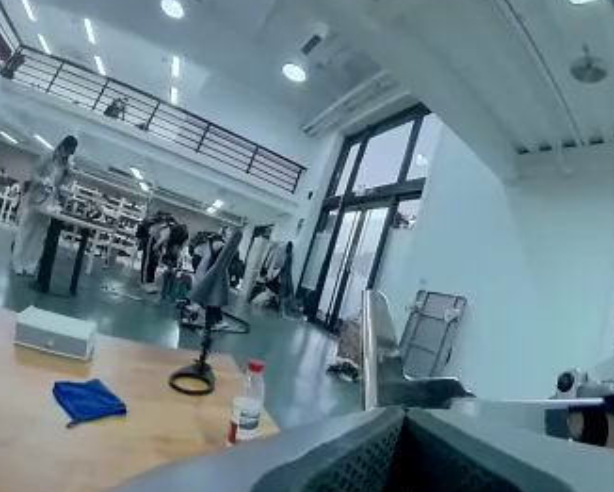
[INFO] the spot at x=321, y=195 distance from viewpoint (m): 6.1
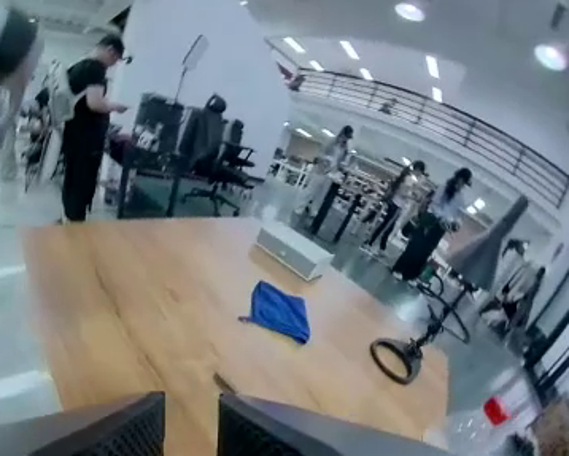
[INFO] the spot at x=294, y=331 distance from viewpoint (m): 0.5
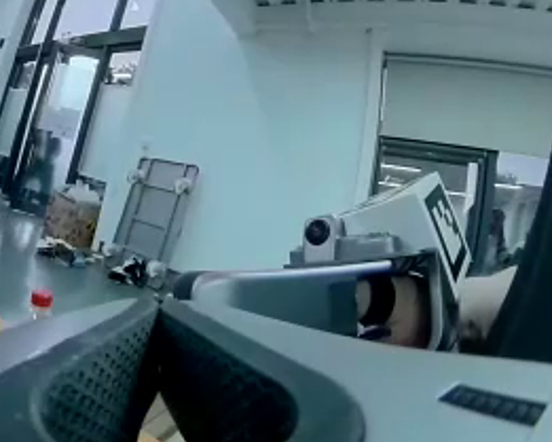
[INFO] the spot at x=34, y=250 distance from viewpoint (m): 2.4
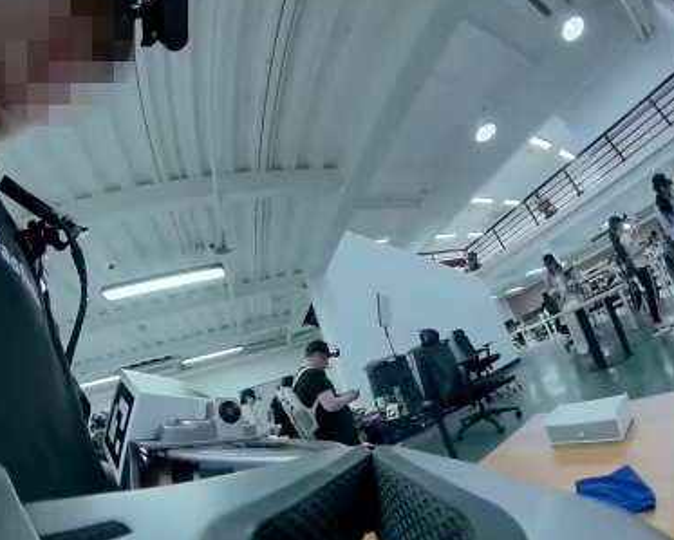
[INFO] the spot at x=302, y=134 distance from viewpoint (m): 1.9
